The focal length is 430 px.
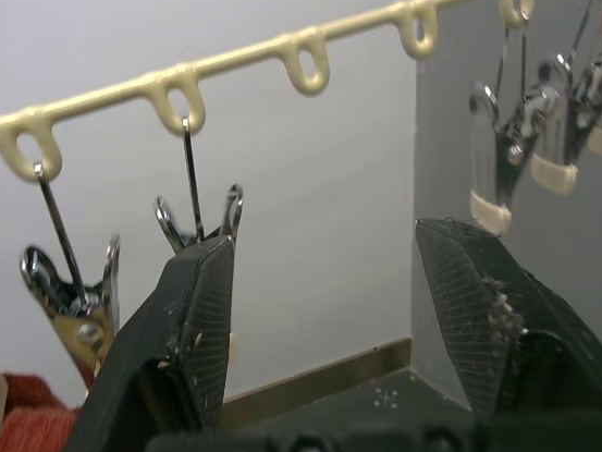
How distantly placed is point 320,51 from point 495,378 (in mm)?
124

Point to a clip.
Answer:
(198, 221)

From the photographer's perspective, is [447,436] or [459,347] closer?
[447,436]

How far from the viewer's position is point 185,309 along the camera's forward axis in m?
0.070

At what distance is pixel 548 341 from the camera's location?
63 millimetres

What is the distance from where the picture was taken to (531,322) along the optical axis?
0.064 m

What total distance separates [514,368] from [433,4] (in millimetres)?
137

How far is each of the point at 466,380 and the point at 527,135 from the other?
0.479 feet

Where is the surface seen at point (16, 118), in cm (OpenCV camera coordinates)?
(-9.1, -3.5, 13.6)

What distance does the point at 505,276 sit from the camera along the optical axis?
0.072 m

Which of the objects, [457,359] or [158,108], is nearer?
[457,359]

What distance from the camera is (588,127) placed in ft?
0.633

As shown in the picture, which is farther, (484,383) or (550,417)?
(484,383)

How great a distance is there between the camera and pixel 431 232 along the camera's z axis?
0.317 ft

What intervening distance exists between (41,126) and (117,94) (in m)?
0.027

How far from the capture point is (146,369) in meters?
0.062

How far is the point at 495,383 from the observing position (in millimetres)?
70

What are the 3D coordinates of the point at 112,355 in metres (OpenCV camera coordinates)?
(-0.029, 0.020, 0.066)
